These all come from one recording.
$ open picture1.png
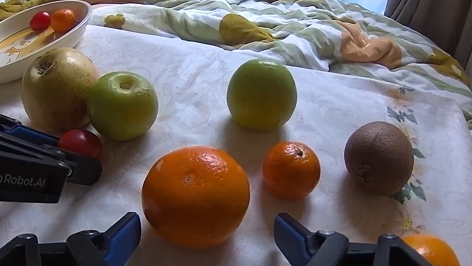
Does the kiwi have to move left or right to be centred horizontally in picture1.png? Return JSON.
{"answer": "left"}
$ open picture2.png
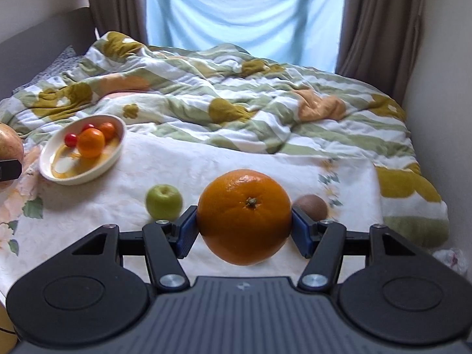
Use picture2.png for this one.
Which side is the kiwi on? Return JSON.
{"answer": "right"}
